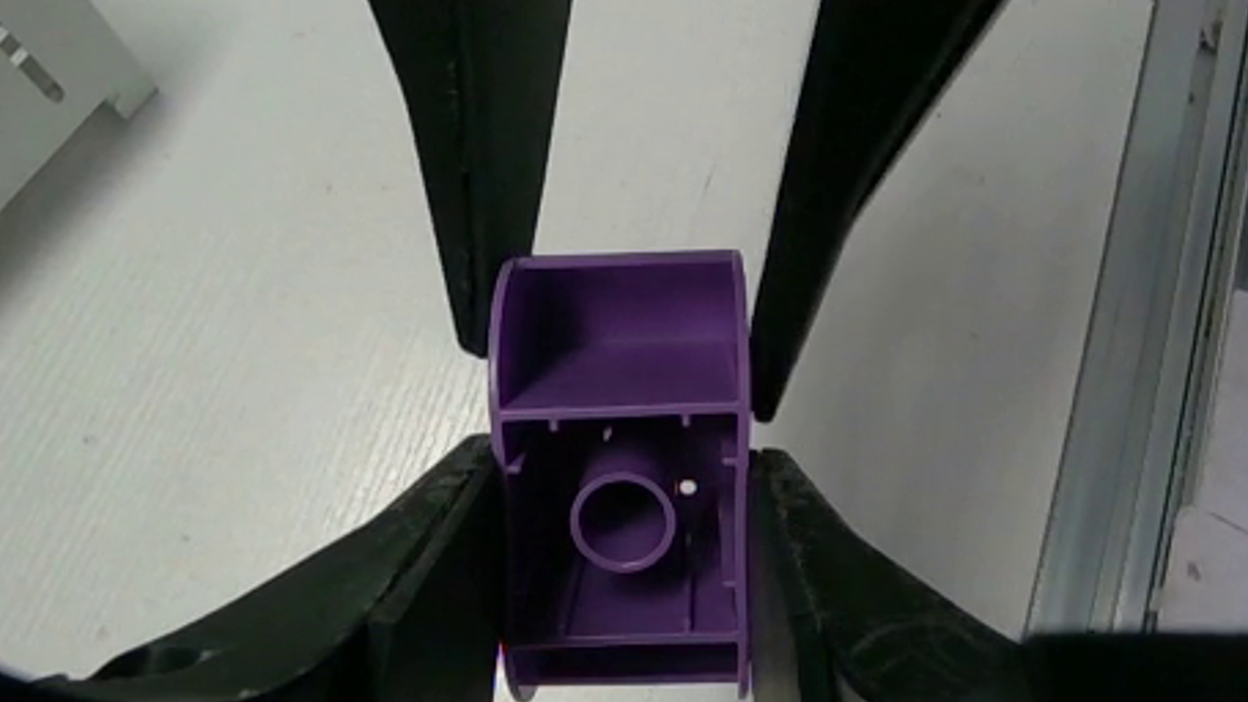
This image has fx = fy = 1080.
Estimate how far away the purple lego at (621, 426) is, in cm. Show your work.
Actual size ≈ 5.8 cm
Endpoints: (615, 255), (631, 682)
Apparent size = √((631 - 615)² + (682 - 255)²) = 427 px
Distance from the camera = focal length · actual size / apparent size = 1080 · 5.8 / 427 = 14.7 cm
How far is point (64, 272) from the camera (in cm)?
41.4
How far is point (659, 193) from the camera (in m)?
0.427
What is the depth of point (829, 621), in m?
0.084
